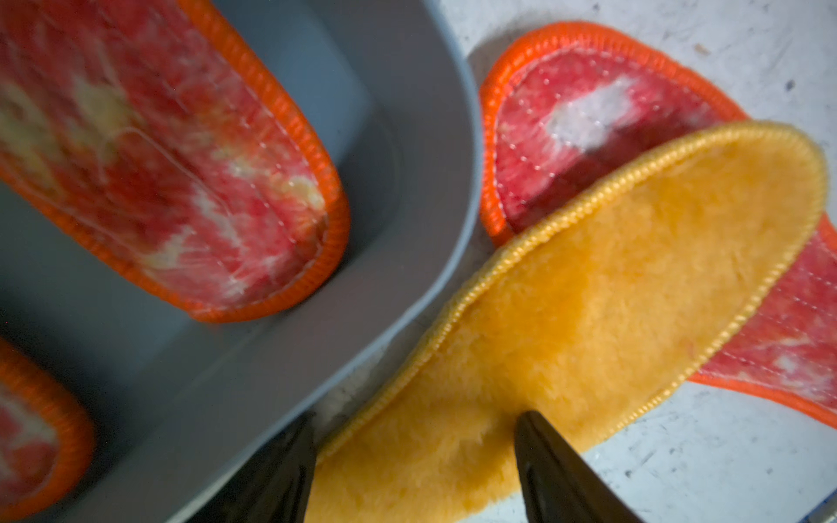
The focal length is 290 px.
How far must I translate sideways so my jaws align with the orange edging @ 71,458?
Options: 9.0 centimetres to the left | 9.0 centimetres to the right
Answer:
9.0 centimetres to the left
